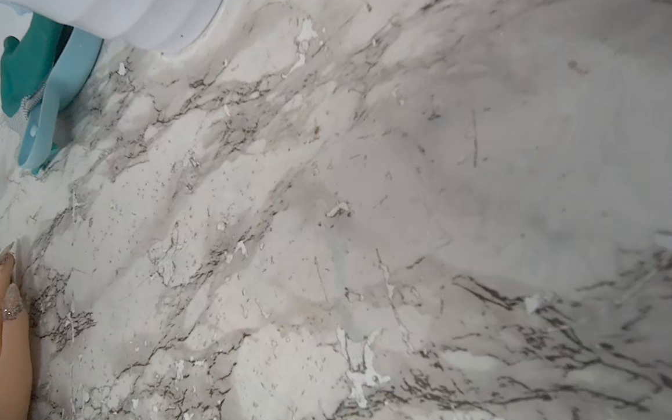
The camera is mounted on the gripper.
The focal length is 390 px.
Is the surface at 291,12 at less than 4 in from the camera? Return a boolean. Answer: False
So which is further, the surface at 279,410 or the surface at 559,130? Answer: The surface at 279,410 is farther.
Which one is deeper in the image, the surface at 56,14 or the surface at 133,230? Answer: It's the surface at 133,230.
Please give distance of the surface at 559,130 from the surface at 133,230. Answer: Around 9.8 in.
Kindly provide the distance between the surface at 291,12 and the surface at 279,410. Answer: Just about 7.6 in.
What depth would a depth sensor at the camera report for the surface at 506,28? Answer: Maybe 6.4 in.
From where this photo was taken, how far away is the surface at 591,125? Answer: 5.7 in or so.
